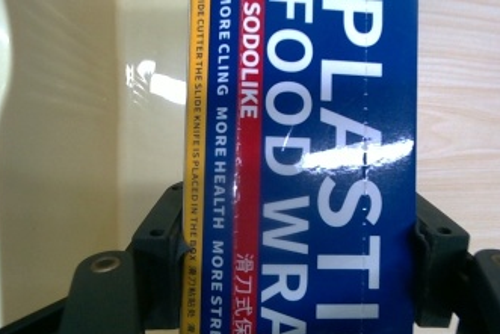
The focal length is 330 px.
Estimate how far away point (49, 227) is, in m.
0.168
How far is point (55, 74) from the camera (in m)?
0.174
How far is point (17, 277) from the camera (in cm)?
14.1
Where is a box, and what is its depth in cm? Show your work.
Pixel: (299, 207)
Edge pixels: (185, 178), (414, 182)
Size in the image = √((414 - 185)² + (182 - 178)²) = 229 px
True size ≈ 5.4 cm
Depth = focal length · true size / size in the image = 330 · 5.4 / 229 = 7.8 cm
